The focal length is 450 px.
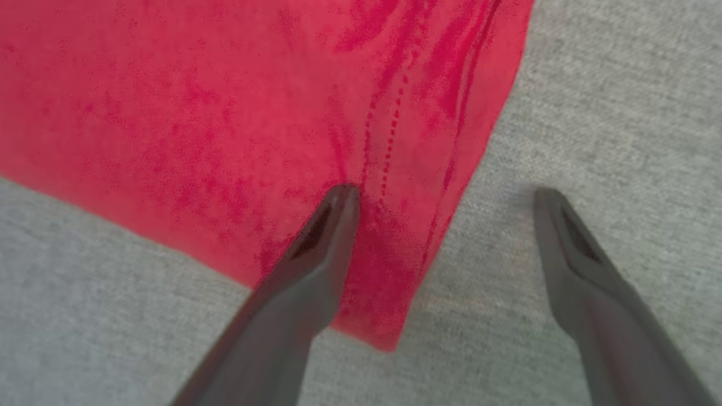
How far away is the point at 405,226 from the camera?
0.103m

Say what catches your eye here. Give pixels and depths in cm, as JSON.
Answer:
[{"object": "garment", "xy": [121, 16], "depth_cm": 10.8}]

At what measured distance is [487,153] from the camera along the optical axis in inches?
3.74

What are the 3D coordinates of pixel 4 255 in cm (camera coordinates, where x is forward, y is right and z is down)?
(13.7, -9.8, 1.4)

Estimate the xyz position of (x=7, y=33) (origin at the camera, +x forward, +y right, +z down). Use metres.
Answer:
(0.117, -0.087, -0.042)

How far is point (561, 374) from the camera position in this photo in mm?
103

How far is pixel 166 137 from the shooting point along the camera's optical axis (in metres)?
0.113

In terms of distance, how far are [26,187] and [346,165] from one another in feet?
0.289

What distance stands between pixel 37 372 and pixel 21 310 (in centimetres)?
2.1

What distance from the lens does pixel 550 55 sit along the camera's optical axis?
0.285 feet

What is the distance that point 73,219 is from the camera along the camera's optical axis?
128 millimetres

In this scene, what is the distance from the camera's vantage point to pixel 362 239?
10.6cm

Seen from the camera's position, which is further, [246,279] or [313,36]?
[246,279]

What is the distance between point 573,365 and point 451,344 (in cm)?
2.9

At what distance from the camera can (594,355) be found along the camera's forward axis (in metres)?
0.070

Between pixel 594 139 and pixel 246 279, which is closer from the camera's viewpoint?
pixel 594 139

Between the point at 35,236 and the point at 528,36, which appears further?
the point at 35,236

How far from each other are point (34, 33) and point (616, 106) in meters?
0.138
